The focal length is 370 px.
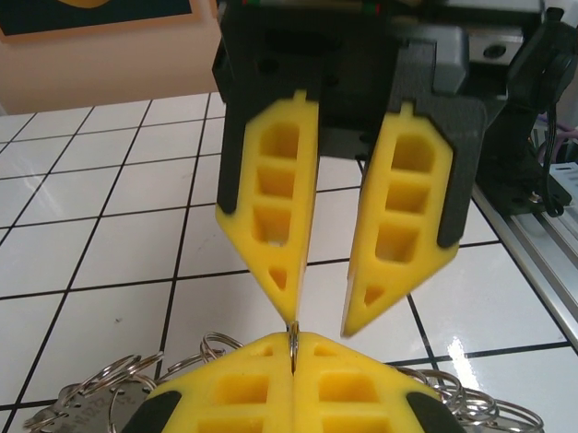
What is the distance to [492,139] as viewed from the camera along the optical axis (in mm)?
380

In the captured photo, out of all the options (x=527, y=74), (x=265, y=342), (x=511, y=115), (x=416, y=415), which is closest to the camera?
(x=416, y=415)

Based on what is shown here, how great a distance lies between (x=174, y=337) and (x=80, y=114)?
482mm

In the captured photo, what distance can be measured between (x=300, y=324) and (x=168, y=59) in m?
0.543

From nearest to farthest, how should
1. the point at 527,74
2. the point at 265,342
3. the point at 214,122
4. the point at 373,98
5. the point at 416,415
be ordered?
the point at 416,415 → the point at 265,342 → the point at 373,98 → the point at 527,74 → the point at 214,122

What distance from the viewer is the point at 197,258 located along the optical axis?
34.8cm

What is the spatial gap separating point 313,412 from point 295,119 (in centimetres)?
7.2

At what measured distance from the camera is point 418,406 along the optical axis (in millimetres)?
60

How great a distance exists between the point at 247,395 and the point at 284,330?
0.217 m

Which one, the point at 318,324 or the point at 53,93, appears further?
the point at 53,93

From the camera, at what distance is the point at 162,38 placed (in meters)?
0.610

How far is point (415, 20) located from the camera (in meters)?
0.102

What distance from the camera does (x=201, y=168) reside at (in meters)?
0.458

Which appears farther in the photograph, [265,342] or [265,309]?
[265,309]

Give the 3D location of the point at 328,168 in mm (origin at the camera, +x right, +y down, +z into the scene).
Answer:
(47, -57, 434)

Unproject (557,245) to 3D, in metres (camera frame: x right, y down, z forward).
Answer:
(0.240, 0.026, 0.323)

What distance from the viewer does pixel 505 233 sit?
0.337m

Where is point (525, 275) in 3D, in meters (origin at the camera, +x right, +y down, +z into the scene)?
(0.198, 0.050, 0.302)

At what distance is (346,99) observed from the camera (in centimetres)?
12.6

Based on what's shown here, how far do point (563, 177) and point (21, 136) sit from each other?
0.736 metres

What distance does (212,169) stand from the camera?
45.5cm

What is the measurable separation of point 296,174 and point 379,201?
0.077ft

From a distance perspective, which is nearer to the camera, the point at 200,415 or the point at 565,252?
the point at 200,415
